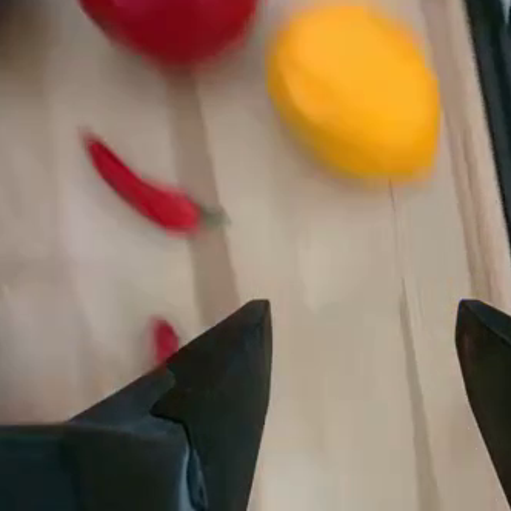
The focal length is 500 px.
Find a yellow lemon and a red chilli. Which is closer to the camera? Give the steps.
Yellow lemon: at (353, 86), depth ≈ 16.9 cm
Red chilli: at (146, 188), depth ≈ 19.1 cm
Depths: 16.9 < 19.1
Answer: yellow lemon
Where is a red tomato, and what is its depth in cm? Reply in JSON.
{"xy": [168, 5], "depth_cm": 15.5}
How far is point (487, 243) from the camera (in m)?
0.229
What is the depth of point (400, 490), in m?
0.213
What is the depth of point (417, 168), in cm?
18.9
